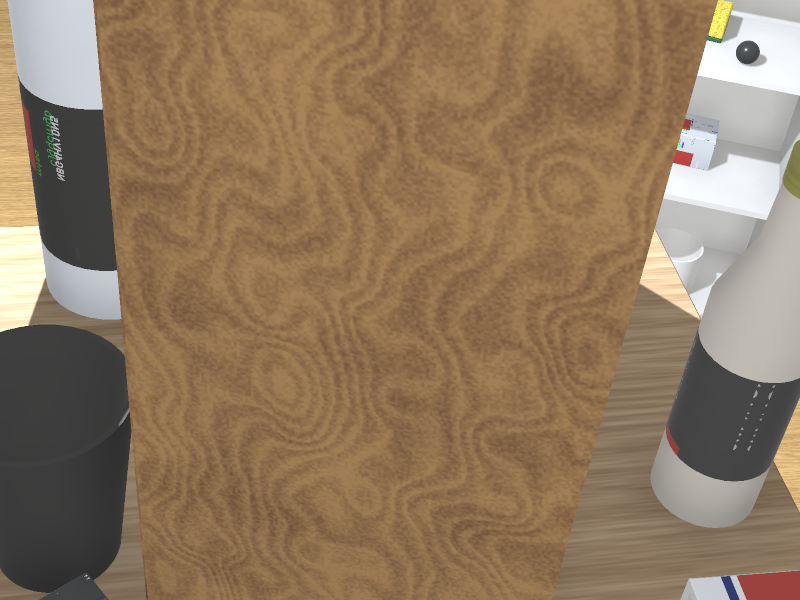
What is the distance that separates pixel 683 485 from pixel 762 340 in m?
0.116

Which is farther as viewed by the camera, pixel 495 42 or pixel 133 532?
pixel 133 532

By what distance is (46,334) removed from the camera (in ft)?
2.009

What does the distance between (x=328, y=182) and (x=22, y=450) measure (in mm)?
320

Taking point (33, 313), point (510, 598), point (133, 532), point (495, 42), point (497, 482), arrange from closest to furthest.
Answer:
point (495, 42) → point (497, 482) → point (510, 598) → point (133, 532) → point (33, 313)

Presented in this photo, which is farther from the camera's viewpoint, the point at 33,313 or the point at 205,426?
the point at 33,313

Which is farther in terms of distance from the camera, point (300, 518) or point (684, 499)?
point (684, 499)

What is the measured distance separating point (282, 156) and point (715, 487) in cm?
37.3

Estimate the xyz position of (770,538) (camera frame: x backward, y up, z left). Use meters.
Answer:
(-0.694, -0.132, -0.205)

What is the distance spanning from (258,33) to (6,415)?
328 millimetres

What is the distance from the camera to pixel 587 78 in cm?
35.3

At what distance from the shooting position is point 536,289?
0.406 metres

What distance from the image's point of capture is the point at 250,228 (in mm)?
424

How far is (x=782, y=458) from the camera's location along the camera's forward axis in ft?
5.847

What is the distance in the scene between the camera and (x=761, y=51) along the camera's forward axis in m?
1.771

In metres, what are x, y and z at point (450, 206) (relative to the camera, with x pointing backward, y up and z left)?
(-0.395, 0.029, -0.016)

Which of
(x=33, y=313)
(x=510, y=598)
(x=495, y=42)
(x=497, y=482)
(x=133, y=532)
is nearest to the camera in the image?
(x=495, y=42)

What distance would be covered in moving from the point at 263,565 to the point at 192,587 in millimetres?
47

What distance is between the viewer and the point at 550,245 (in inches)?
15.50

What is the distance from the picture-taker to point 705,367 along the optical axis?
2.089 ft

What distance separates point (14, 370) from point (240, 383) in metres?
0.193

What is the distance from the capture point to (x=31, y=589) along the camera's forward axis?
2.063 ft

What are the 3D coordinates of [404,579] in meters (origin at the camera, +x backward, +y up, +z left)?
(-0.525, -0.117, -0.002)
